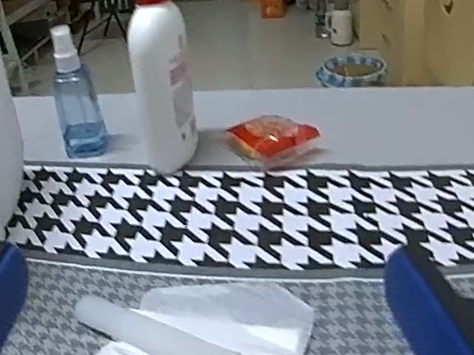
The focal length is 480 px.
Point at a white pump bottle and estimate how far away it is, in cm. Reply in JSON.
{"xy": [162, 84], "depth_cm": 38.2}
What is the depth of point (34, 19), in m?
3.186
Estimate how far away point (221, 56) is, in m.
2.777
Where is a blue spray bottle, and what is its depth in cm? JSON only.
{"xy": [76, 96], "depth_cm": 43.6}
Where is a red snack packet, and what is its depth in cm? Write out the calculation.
Pixel: (271, 138)
Endpoints: (230, 140), (316, 140)
Size in pixels = 316 − 230 = 86 px
True size ≈ 7.8 cm
Depth = focal length × true size ÷ size in pixels = 480 × 7.8 ÷ 86 = 43.5 cm
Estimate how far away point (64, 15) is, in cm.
338.6
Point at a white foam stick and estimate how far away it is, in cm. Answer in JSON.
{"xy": [158, 339], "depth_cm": 24.9}
